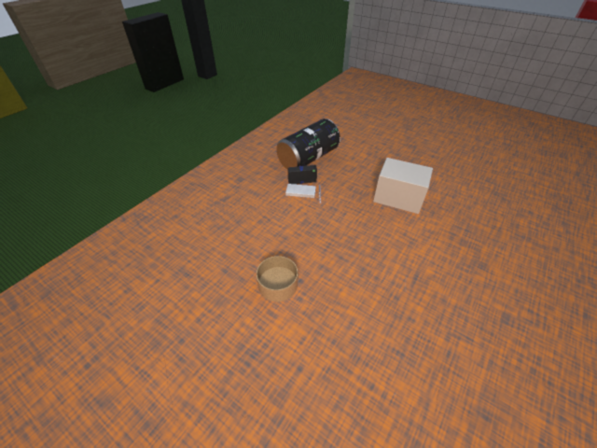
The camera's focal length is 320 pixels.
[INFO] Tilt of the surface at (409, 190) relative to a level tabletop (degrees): 90 deg
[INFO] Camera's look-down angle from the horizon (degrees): 46 deg
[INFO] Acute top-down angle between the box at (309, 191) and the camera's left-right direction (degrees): 8 deg
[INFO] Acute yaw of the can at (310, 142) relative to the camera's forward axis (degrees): 46 deg
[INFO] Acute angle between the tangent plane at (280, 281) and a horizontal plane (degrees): 0 deg
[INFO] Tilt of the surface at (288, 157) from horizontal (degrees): 90 deg
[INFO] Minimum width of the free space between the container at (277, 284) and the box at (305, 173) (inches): 7.5 inches
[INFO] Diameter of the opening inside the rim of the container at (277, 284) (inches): 2.1 inches
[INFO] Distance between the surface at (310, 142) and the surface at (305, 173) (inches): 2.4 inches
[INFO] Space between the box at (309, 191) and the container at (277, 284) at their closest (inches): 6.3 inches
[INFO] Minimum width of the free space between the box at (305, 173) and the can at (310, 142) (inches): 0.2 inches
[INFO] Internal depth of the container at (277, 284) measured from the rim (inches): 0.9 inches
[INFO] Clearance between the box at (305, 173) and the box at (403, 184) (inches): 4.4 inches
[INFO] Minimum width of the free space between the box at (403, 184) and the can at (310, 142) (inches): 4.7 inches
